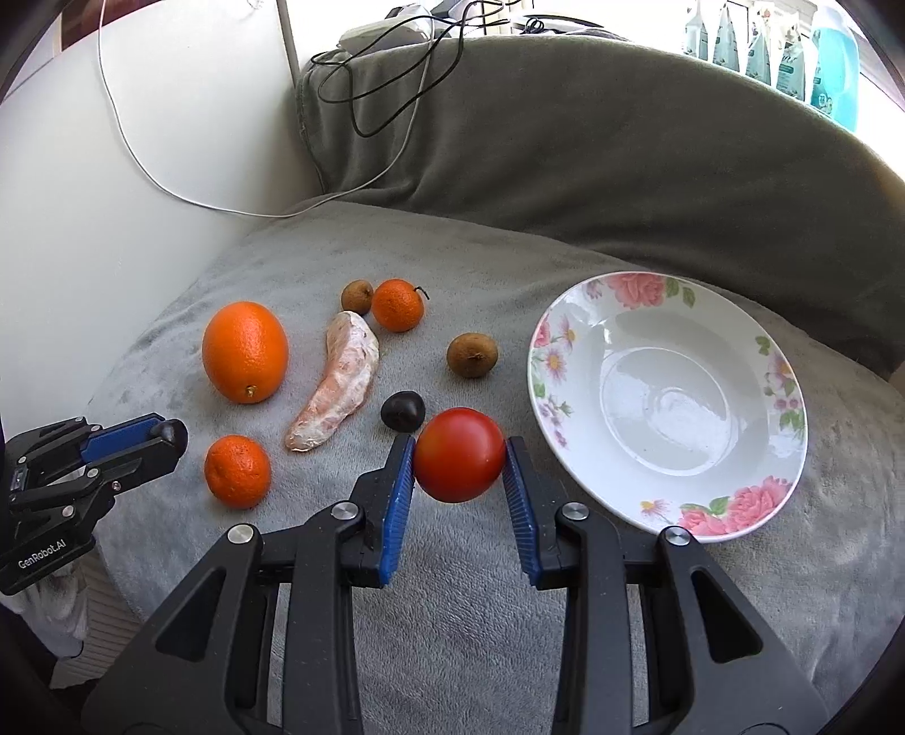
Tell which is farther away: the red tomato at (x=460, y=450) or the grey cushion at (x=655, y=159).
The grey cushion.
How broad is the red tomato at (x=460, y=450)?
2.9 cm.
Give the depth of the flowered white plate at (x=664, y=399) relative to the camera.
17.9 cm.
